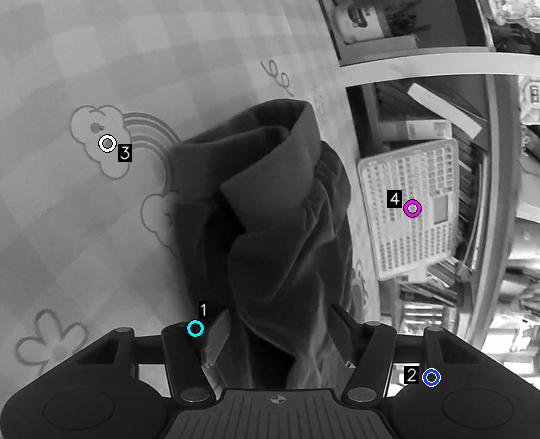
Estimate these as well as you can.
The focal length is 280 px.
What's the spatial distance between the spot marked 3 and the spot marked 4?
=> 54.8 centimeters.
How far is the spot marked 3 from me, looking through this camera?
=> 11.1 centimeters.
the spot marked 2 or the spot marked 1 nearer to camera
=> The spot marked 2.
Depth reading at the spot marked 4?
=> 52.6 centimeters.
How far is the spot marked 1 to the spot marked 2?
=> 8.0 centimeters.
